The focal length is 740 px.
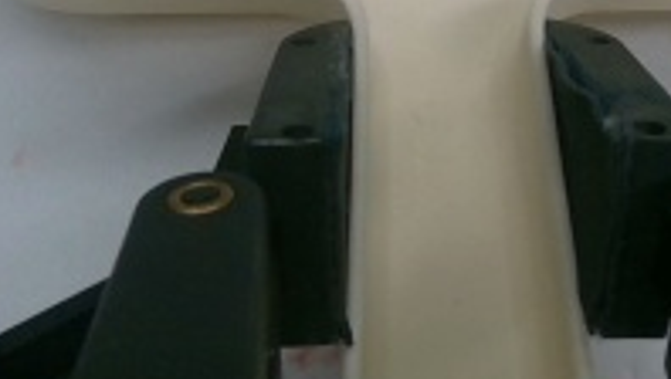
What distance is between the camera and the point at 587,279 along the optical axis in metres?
0.09

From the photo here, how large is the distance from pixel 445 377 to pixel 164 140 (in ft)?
0.20

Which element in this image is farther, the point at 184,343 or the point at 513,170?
the point at 513,170

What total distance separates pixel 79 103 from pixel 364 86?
0.06m

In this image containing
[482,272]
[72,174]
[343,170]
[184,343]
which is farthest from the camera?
[72,174]

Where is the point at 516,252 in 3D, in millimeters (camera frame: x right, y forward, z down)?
(27, 107, 9)

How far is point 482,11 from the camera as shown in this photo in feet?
0.38

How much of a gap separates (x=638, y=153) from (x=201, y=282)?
0.04 metres

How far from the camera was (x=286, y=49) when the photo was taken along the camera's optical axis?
10.0 cm

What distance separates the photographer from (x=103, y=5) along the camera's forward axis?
0.12m

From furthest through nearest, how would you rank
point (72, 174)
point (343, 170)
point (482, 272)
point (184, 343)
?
point (72, 174)
point (482, 272)
point (343, 170)
point (184, 343)

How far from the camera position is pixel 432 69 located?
0.374ft

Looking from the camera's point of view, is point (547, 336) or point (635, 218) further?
point (547, 336)

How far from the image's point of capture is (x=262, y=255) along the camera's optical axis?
70 mm

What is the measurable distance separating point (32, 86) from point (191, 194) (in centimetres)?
6.9

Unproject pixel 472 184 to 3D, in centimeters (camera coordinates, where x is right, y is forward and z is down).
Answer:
(2.1, 11.0, -0.1)

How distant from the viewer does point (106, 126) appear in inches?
5.16

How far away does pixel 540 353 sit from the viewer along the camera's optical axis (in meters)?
0.10

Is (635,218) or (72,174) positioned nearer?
(635,218)

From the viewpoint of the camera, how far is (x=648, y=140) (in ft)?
0.24

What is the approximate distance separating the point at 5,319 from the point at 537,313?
0.274ft

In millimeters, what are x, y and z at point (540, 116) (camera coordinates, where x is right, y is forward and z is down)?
(30, 104, -11)
